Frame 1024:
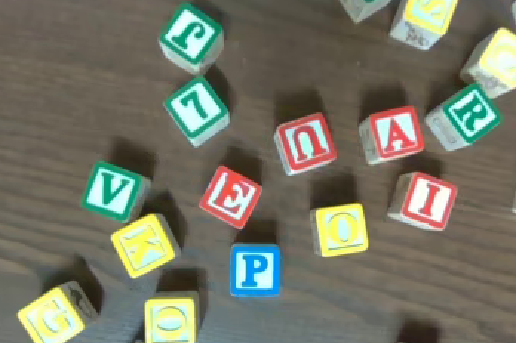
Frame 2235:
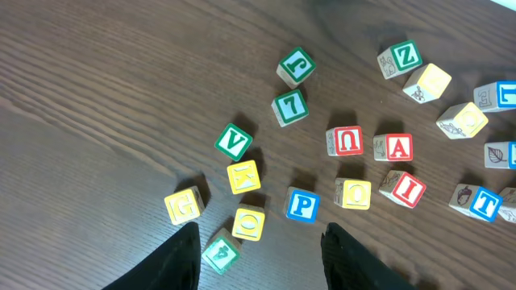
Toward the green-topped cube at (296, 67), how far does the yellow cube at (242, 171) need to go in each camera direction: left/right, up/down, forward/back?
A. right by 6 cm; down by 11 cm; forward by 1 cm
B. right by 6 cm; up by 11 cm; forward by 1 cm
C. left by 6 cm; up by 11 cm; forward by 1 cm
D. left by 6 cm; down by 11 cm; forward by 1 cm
B
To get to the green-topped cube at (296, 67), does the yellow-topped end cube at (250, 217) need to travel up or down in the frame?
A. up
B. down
A
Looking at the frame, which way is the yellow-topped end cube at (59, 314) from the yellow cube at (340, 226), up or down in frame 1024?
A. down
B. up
A
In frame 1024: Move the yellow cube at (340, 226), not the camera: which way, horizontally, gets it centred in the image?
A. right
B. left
B
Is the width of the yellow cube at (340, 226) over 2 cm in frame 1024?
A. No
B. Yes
B
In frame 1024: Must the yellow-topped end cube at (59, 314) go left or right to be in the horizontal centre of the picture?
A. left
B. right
B
